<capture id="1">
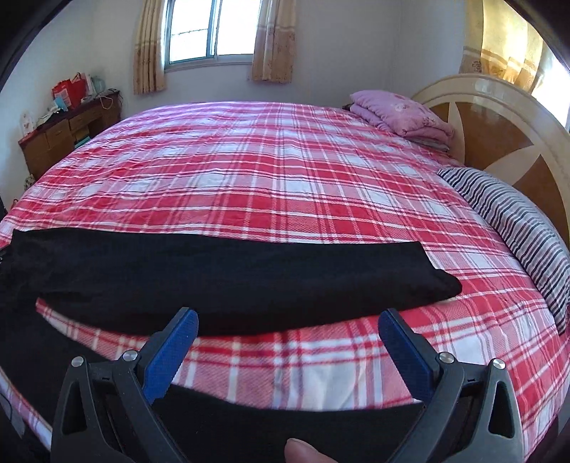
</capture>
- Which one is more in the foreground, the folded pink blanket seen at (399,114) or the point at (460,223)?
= point at (460,223)
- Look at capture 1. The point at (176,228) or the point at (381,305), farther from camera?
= point at (176,228)
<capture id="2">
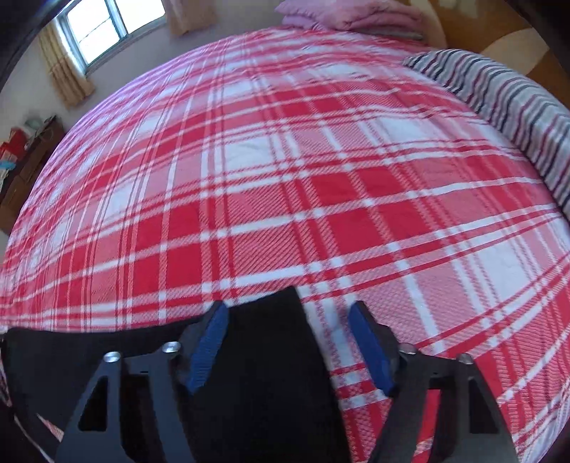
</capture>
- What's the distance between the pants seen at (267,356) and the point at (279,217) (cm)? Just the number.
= 9.4
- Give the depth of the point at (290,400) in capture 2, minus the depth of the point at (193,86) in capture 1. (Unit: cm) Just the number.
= -150.6
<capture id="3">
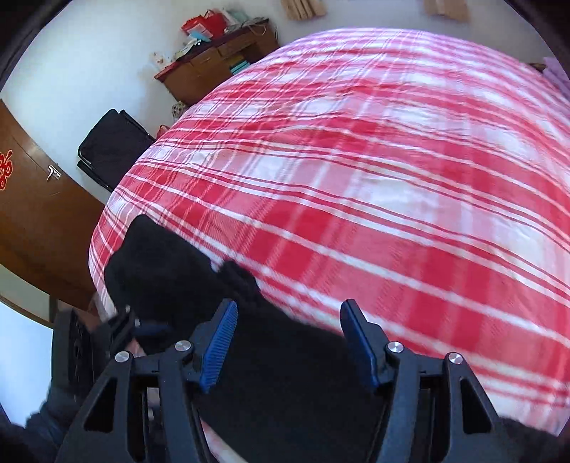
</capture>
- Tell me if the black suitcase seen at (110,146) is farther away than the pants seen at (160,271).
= yes
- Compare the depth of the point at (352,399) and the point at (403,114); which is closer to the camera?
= point at (352,399)
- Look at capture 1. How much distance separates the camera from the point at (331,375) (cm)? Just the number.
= 15.3
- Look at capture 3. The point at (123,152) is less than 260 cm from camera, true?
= yes
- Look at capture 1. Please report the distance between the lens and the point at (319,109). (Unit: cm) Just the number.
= 102.1
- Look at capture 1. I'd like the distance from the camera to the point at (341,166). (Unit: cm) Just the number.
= 48.0
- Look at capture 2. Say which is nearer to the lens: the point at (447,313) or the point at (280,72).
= point at (447,313)
